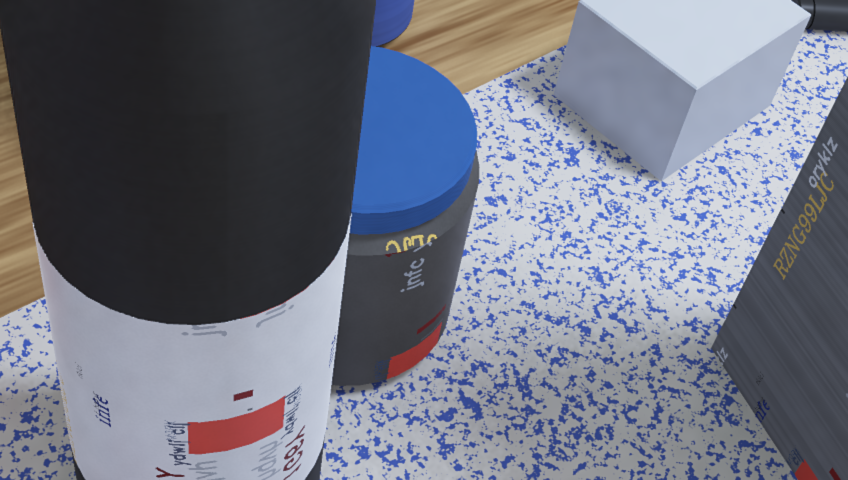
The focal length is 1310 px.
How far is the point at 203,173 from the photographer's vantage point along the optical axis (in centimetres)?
29.7

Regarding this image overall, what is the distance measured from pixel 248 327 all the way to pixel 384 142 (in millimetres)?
127

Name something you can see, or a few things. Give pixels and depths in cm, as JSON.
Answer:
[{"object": "box", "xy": [675, 71], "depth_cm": 56.9}]

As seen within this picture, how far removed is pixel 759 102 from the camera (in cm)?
63.6

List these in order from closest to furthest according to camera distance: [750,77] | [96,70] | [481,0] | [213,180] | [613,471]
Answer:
1. [96,70]
2. [213,180]
3. [613,471]
4. [750,77]
5. [481,0]

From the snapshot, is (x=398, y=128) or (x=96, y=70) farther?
(x=398, y=128)

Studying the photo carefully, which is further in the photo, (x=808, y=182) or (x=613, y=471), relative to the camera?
(x=613, y=471)

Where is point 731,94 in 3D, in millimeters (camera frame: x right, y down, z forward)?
(140, -66, 600)

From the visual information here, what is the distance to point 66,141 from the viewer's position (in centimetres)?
29.8

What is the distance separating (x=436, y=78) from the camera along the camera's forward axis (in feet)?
1.574

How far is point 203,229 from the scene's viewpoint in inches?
12.27

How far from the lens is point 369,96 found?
47.0cm

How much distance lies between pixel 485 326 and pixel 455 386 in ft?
0.109

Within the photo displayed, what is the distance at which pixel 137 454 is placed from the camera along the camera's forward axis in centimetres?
39.5

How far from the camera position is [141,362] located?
355 mm

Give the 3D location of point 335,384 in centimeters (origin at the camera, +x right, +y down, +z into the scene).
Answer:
(-3.4, 5.6, 51.0)

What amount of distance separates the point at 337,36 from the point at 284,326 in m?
0.095

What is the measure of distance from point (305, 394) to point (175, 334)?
66mm
